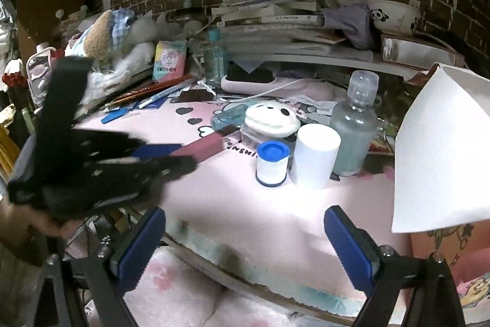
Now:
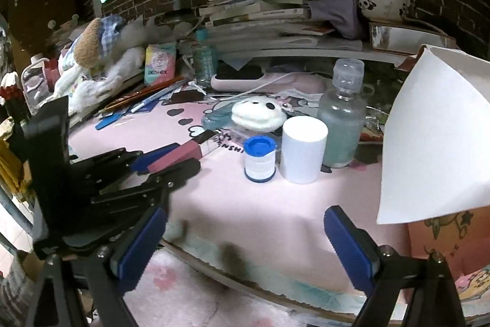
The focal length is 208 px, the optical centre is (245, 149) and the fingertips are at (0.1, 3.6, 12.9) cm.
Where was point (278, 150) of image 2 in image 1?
[290, 156]
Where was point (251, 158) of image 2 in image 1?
[264, 162]
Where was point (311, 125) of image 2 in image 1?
[325, 133]
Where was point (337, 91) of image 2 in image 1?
[351, 102]
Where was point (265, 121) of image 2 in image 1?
[280, 126]
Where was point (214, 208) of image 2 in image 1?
[222, 209]
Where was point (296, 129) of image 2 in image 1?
[310, 137]
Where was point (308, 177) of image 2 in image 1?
[318, 184]
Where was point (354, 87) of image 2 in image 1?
[368, 99]
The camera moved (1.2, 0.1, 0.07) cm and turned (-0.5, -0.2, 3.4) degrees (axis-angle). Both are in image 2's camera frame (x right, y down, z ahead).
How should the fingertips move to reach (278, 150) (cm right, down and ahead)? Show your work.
Same point in image 1: (290, 156)
Lens distortion: too large to triangulate
Depth by eye ≈ 19.0 cm
Right of the camera = (x - centre x) · depth / focal length = (278 - 245) · 19.0 / 208 = 3.0 cm
Down from the camera = (y - centre y) · depth / focal length = (150 - 149) · 19.0 / 208 = 0.1 cm
From the fingertips = (right, down, depth) - fingertips = (3.0, 0.1, 19.0) - (0.1, 3.6, 12.9) = (2.9, -3.5, 6.1) cm
If I closed now, would that point be between the fingertips? no
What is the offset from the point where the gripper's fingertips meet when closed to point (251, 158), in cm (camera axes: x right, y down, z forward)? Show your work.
Same point in image 1: (264, 162)
Lens distortion: small
With the camera's turn undone = (264, 162) rotated by (0.5, 0.2, -3.4) degrees = (265, 159)
Shift in x = 265 - 251 = 14 px
Pixels from centre = 265 - 245 = 20 px
Depth = (focal length · move right - pixels from centre · move ahead) / shift = (208 · 1.2 - 20 · 0.07) / 14 = (249.6 - 1.4) / 14 = 248.2 / 14 = 17.7 cm
Right of the camera = (x - centre x) · depth / focal length = (251 - 245) · 17.7 / 208 = 0.5 cm
Down from the camera = (y - centre y) · depth / focal length = (158 - 149) · 17.7 / 208 = 0.8 cm
From the fingertips = (right, down, depth) - fingertips = (0.5, 0.8, 17.7) - (0.1, 3.6, 12.9) = (0.4, -2.8, 4.8) cm
If I closed now, would that point be between the fingertips? no
